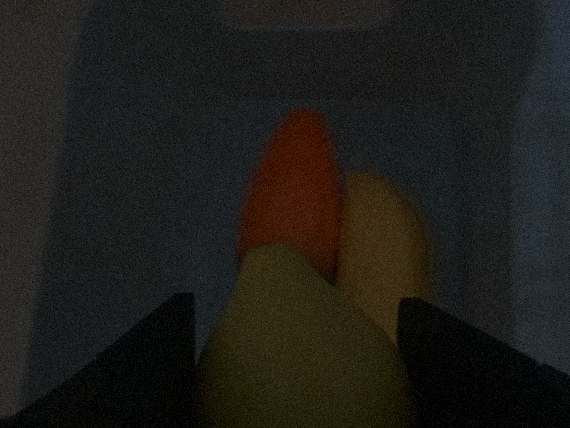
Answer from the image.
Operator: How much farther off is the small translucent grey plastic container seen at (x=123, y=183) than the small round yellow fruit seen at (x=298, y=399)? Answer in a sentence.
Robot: The front-to-back separation from the small round yellow fruit seen at (x=298, y=399) back to the small translucent grey plastic container seen at (x=123, y=183) is 4.2 in.
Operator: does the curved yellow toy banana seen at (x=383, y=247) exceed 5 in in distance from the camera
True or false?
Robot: True
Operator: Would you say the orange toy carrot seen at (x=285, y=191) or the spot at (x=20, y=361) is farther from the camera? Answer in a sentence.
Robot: Depth comparison of the orange toy carrot seen at (x=285, y=191) and the spot at (x=20, y=361): the farther is the spot at (x=20, y=361).
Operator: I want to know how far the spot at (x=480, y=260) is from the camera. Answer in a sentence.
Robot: The depth of the spot at (x=480, y=260) is 7.7 in.
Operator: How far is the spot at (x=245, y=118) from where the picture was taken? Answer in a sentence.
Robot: The spot at (x=245, y=118) is at a depth of 8.9 in.
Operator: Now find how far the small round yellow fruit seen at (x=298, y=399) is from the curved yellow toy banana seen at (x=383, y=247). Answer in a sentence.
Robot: From the curved yellow toy banana seen at (x=383, y=247) to the small round yellow fruit seen at (x=298, y=399) it is 3.8 in.
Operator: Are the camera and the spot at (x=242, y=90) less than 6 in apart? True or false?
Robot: False
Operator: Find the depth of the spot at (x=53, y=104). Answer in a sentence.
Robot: Along the camera's viewing axis, the spot at (x=53, y=104) is 9.5 in out.
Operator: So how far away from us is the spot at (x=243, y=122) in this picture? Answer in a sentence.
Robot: The range from the camera to the spot at (x=243, y=122) is 8.9 in.
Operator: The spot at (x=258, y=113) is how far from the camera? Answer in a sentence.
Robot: The camera depth at the spot at (x=258, y=113) is 8.8 in.
